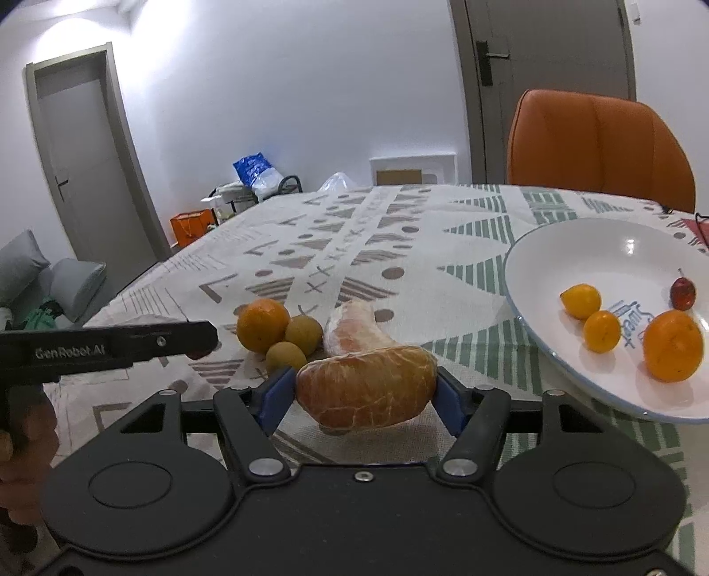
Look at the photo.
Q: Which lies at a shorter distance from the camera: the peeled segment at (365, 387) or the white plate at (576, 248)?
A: the peeled segment
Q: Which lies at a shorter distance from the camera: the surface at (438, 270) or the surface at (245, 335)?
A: the surface at (245, 335)
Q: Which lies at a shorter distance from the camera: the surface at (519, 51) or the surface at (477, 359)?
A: the surface at (477, 359)
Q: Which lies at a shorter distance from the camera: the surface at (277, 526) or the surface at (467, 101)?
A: the surface at (277, 526)
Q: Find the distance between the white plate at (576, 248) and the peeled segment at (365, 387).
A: 21 cm
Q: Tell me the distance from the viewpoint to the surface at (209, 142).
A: 191 cm
